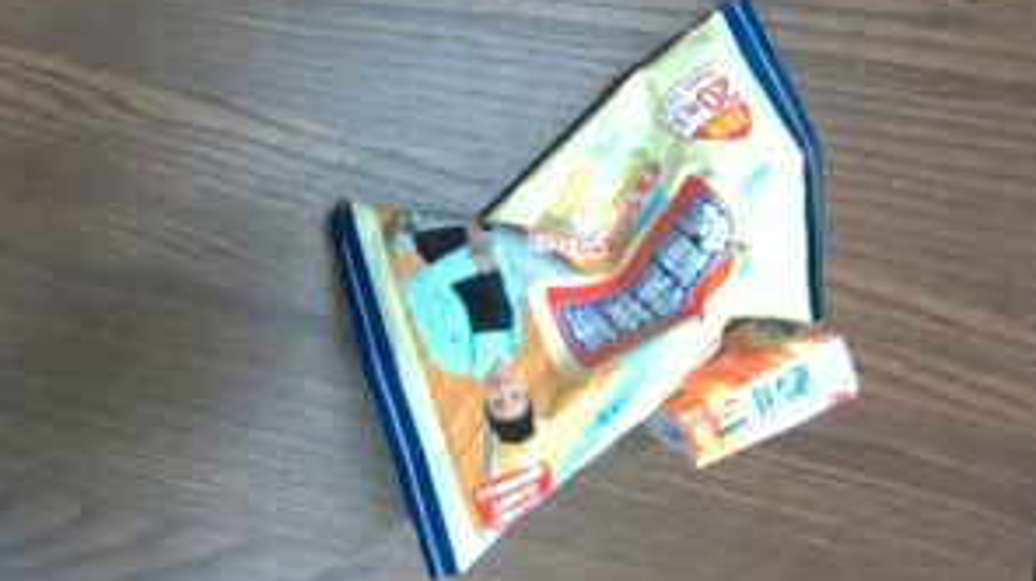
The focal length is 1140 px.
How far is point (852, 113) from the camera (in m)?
0.493
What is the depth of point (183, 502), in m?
0.440
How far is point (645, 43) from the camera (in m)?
0.479
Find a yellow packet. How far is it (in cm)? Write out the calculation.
Location: (544, 309)
Edges: (379, 401), (818, 168)
Size in pixels = √((818 − 379)² + (401 − 168)²) = 497 px
Real size ≈ 19.6 cm
Depth = focal length × real size ÷ size in pixels = 1140 × 19.6 ÷ 497 = 45.0 cm
